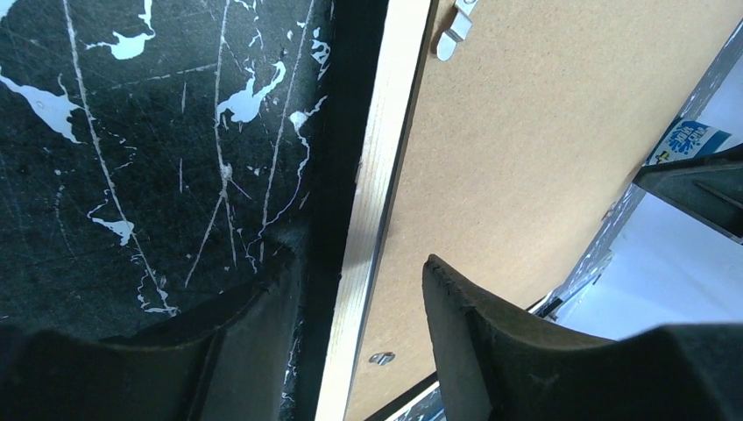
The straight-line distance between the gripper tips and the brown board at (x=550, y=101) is 120 mm.
